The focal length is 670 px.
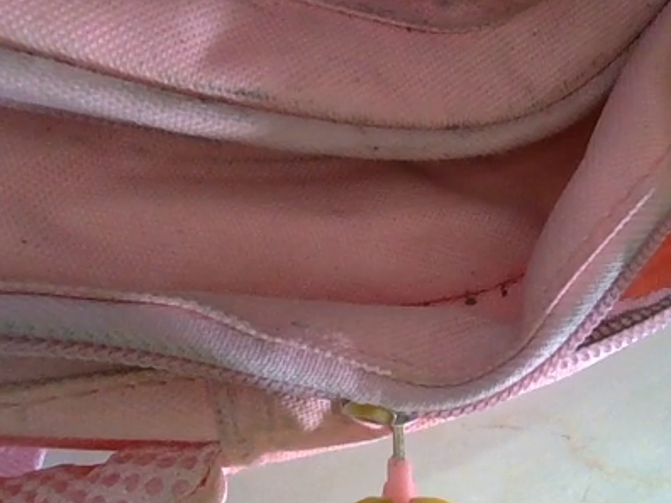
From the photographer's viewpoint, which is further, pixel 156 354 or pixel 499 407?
pixel 499 407

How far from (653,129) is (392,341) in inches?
1.87

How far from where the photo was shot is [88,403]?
0.105 meters

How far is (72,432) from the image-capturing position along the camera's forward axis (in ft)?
0.344

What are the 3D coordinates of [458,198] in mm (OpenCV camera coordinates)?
(21, -9, 111)

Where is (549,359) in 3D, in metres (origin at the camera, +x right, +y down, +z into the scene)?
(0.030, 0.015, 0.092)

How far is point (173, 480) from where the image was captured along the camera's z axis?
104 mm

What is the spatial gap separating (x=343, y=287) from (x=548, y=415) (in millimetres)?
70

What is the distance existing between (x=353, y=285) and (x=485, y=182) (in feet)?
0.096

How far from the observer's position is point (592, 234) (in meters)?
0.089

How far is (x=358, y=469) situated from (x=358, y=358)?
0.187 ft

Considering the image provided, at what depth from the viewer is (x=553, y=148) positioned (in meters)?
0.114

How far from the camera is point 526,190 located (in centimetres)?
11.4

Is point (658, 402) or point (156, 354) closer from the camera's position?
point (156, 354)

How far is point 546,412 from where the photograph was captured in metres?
0.147

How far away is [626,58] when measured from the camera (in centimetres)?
10.5

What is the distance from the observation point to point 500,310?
104 millimetres

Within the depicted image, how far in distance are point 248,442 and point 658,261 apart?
6.8 cm

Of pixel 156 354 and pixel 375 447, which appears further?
pixel 375 447

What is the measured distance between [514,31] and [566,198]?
0.094 ft

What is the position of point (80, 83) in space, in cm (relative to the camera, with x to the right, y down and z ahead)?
(-3.2, -2.1, 8.8)
